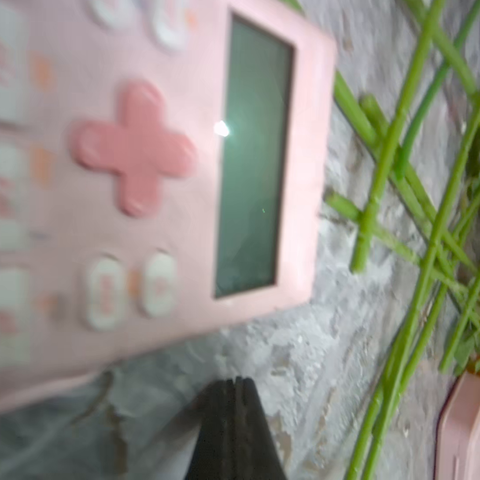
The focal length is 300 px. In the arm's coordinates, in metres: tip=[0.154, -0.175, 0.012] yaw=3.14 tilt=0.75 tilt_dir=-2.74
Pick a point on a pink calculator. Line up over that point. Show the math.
Pink calculator: pixel (75, 110)
Where the gripper would land: (233, 389)
Error right in the image ≈ -0.040 m
Error up in the image ≈ 0.075 m
Image right, in the arm's axes = (cos(yaw), sin(yaw)) = (cos(3.14), sin(3.14)) = (-1.000, 0.002)
Image up, in the arm's axes = (-sin(yaw), cos(yaw)) = (-0.002, -1.000)
Move = error right * image right + error up * image up = -0.040 * (-1.000, 0.002) + 0.075 * (-0.002, -1.000) = (0.040, -0.075) m
Target = tip + move = (0.154, -0.175) + (0.040, -0.075) = (0.194, -0.250) m
Distance to move = sqrt(0.040^2 + (-0.075)^2) = 0.085 m
Already lined up (within 0.02 m)? 0.085 >= 0.02, so no
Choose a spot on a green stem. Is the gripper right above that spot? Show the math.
Green stem: pixel (424, 42)
Where the gripper would land: (233, 389)
Error right in the image ≈ 0.111 m
Error up in the image ≈ 0.116 m
Image right, in the arm's axes = (cos(yaw), sin(yaw)) = (cos(3.14), sin(3.14)) = (-1.000, 0.002)
Image up, in the arm's axes = (-sin(yaw), cos(yaw)) = (-0.002, -1.000)
Move = error right * image right + error up * image up = 0.111 * (-1.000, 0.002) + 0.116 * (-0.002, -1.000) = (-0.111, -0.116) m
Target = tip + move = (0.154, -0.175) + (-0.111, -0.116) = (0.043, -0.291) m
Distance to move = sqrt((-0.111)^2 + (-0.116)^2) = 0.161 m
Lined up (within 0.02 m)? 0.161 >= 0.02, so no
